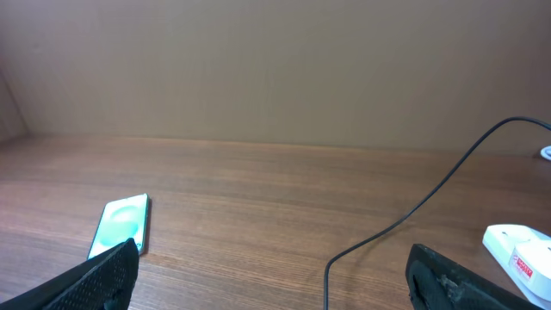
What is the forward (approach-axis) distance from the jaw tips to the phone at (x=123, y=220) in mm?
Around 260 millimetres

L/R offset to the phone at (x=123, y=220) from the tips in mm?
223 millimetres to the left

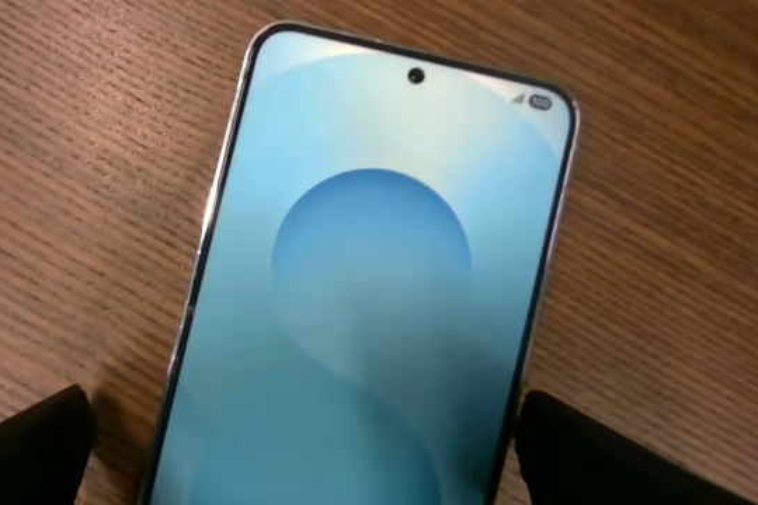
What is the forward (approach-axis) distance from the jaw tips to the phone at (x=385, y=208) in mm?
Around 23 millimetres

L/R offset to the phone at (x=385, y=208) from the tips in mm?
17 millimetres to the right

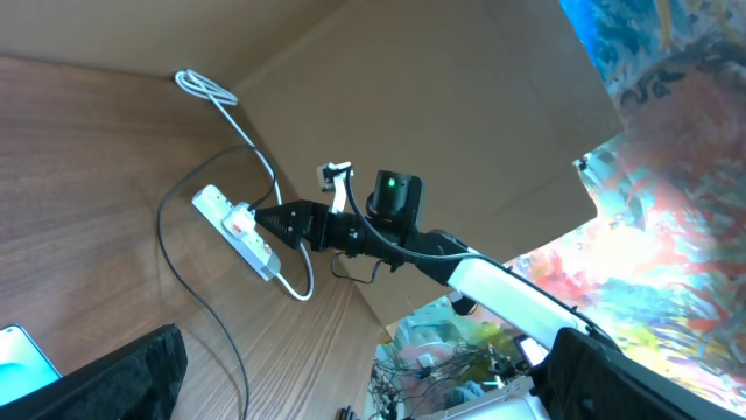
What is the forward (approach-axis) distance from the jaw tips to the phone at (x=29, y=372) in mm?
Around 161 millimetres

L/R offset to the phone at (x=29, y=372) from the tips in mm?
302 millimetres to the left

